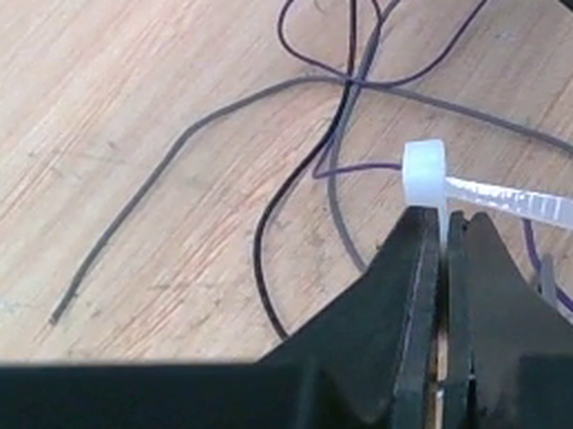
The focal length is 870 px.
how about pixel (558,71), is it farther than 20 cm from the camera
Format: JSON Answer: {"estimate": true}
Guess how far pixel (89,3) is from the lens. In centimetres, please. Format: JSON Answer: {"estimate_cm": 51.6}
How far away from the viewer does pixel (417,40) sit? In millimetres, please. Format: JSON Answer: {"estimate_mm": 373}
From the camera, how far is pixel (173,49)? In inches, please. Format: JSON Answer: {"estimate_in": 17.8}
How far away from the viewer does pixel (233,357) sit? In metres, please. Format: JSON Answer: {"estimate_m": 0.324}
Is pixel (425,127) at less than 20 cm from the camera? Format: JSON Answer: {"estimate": false}
